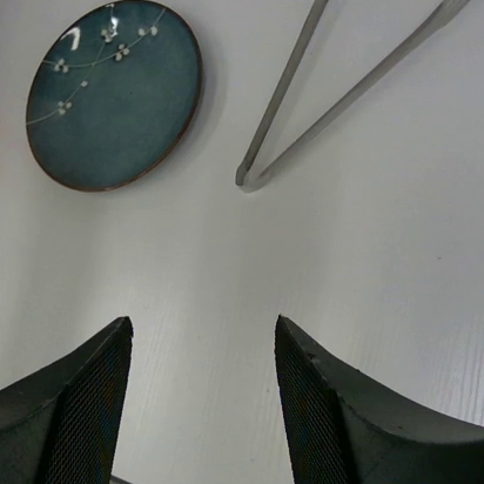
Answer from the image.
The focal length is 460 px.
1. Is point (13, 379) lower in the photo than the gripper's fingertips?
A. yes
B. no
A. yes
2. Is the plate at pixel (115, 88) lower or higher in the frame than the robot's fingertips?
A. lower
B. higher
B. higher
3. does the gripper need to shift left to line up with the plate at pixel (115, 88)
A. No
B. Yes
B. Yes
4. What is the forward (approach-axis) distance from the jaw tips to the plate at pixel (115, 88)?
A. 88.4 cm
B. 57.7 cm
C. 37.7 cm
C. 37.7 cm
